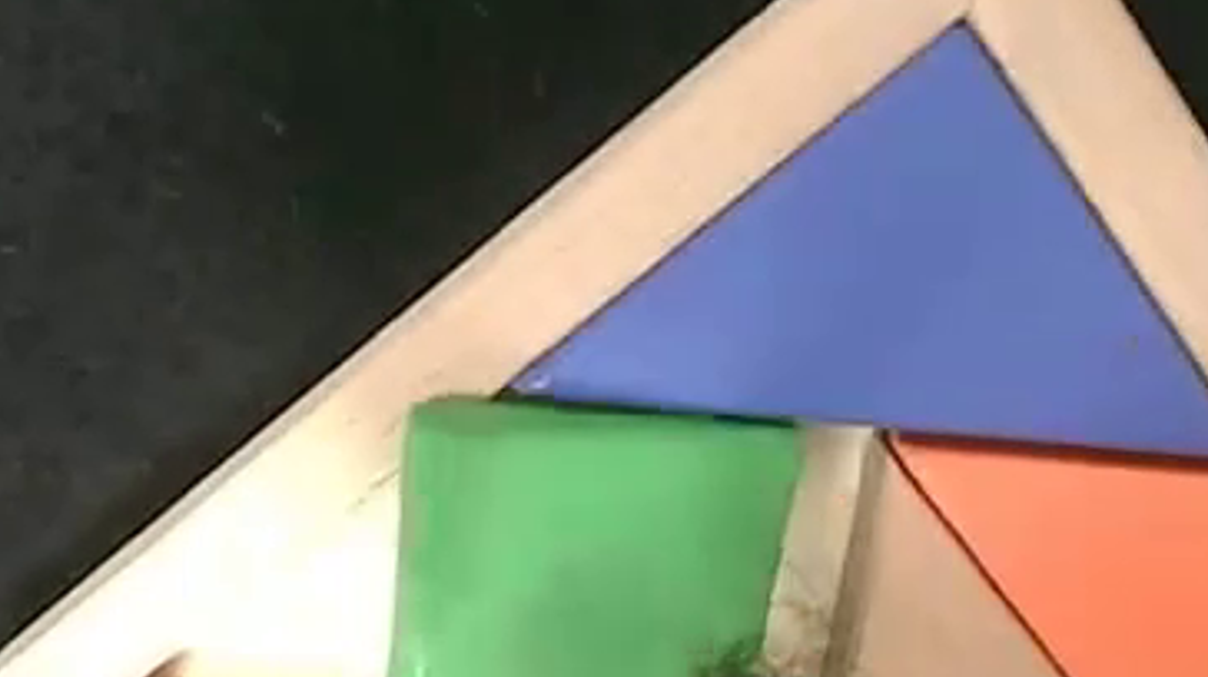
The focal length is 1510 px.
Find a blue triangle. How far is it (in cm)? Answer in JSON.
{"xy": [917, 273], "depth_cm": 12.5}
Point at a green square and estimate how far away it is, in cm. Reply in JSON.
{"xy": [585, 549], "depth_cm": 12.9}
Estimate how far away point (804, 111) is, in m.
0.12
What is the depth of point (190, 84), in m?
0.12
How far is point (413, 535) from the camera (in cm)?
12.7
